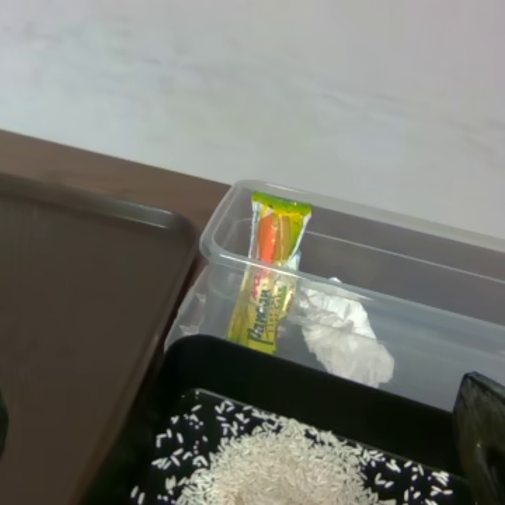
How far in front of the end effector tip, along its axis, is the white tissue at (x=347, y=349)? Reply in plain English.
In the gripper's forward direction, the gap from the tips to the white tissue at (x=347, y=349) measures 19.7 centimetres.
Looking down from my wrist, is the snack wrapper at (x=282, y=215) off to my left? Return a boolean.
False
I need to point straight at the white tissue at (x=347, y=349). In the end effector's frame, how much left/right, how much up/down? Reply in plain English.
To center the white tissue at (x=347, y=349) on the tool axis, the gripper moves 9.0 centimetres to the right and 13.0 centimetres down.
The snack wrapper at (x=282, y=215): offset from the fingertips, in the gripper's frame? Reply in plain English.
Using the gripper's own axes, the move from the fingertips to the snack wrapper at (x=282, y=215) is 4.6 centimetres to the right, 4.9 centimetres down and 25.8 centimetres forward.
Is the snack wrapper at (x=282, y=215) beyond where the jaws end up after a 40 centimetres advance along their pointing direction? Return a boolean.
False
